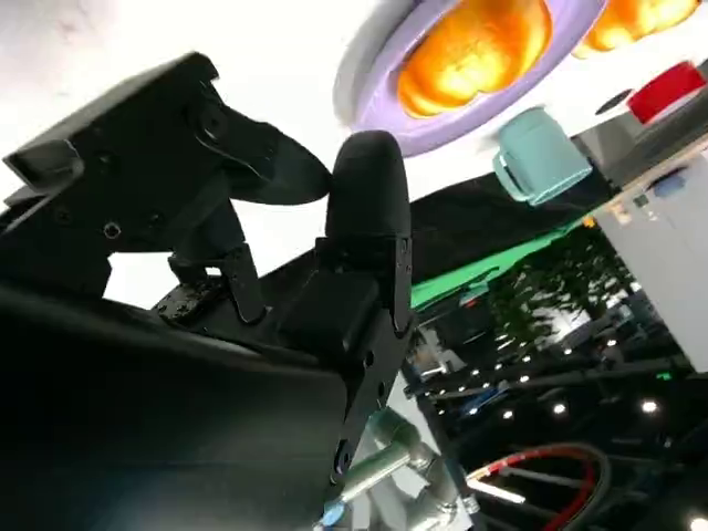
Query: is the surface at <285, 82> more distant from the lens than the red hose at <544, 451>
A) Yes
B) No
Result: B
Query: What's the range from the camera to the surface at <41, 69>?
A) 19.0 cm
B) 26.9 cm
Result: A
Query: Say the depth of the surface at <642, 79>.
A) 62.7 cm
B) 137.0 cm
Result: A
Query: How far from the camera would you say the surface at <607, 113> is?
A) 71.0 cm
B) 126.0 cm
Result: A
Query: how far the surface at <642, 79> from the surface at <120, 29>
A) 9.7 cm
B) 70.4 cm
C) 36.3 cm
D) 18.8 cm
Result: B
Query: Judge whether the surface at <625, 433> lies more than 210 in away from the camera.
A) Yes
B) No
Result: B
